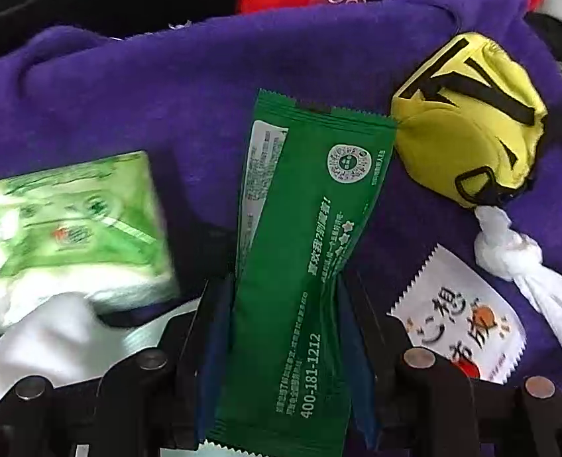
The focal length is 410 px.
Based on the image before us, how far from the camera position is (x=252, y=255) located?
0.404 ft

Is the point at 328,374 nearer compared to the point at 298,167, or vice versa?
the point at 328,374

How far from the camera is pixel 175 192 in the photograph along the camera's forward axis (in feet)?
0.532

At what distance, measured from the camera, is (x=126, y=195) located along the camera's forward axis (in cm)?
13.4

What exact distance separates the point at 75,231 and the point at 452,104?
0.166 metres

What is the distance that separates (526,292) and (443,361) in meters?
0.108

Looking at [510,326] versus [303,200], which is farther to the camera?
[510,326]

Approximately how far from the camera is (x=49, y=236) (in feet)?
0.406

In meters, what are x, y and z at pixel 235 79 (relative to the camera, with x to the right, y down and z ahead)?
(-0.021, -0.067, 0.174)

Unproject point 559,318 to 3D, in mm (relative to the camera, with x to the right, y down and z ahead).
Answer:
(119, 43, 144)

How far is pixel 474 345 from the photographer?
6.01 inches

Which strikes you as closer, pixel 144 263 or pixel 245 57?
pixel 144 263

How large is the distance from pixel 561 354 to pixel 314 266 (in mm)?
136

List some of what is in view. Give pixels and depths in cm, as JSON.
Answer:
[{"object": "glossy green plastic sachet", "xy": [303, 282], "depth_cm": 12.3}]

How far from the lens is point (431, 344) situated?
152 mm

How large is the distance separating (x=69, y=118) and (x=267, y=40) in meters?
0.093

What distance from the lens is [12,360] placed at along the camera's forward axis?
0.330 ft

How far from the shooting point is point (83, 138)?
0.156 meters
